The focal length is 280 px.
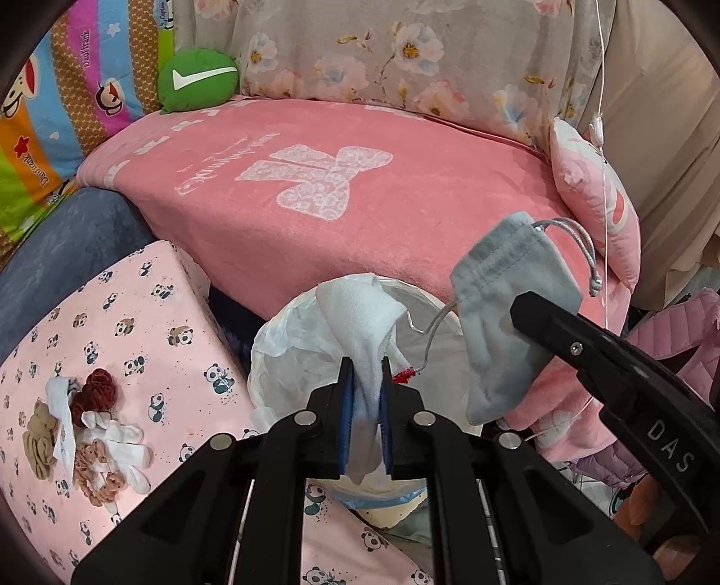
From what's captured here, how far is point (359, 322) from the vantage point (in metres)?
0.103

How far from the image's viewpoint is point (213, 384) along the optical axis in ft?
0.794

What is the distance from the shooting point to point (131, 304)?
0.280 m

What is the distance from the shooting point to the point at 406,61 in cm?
59.8

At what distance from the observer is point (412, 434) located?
0.240 ft

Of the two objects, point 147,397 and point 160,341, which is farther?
point 160,341

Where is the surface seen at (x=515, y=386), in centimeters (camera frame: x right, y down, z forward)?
(7.8, 4.8, 12.4)

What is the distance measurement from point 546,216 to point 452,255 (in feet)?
0.921

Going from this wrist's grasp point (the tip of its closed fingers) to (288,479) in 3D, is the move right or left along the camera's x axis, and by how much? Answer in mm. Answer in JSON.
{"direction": "left", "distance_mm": 18}

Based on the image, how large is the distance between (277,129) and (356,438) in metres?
0.683

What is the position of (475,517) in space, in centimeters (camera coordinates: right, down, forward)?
(2.3, 4.8, 4.1)

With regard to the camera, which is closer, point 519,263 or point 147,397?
point 519,263

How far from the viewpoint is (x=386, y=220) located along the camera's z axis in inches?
14.70

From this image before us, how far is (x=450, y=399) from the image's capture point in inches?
12.68

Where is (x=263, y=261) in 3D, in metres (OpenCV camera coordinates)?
(-0.154, -0.051, 0.394)

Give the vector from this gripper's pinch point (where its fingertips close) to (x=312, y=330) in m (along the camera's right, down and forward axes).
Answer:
(-0.066, 0.010, 0.206)

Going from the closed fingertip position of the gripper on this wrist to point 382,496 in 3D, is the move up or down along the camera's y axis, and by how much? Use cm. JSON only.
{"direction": "down", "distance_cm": 13.1}

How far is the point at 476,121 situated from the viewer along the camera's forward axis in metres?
0.678

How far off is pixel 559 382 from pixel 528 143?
2.369 feet

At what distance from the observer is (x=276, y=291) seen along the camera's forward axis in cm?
42.8

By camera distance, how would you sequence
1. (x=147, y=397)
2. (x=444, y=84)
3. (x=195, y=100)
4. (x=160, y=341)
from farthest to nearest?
(x=195, y=100) → (x=444, y=84) → (x=160, y=341) → (x=147, y=397)

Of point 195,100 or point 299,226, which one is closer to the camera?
point 299,226

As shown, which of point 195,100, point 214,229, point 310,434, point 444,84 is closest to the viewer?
point 310,434

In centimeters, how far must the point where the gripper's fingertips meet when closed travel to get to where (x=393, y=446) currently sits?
6.2

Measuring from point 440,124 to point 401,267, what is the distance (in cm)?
64.3

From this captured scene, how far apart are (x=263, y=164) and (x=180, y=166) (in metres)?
0.193

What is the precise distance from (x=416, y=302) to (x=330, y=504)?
246mm
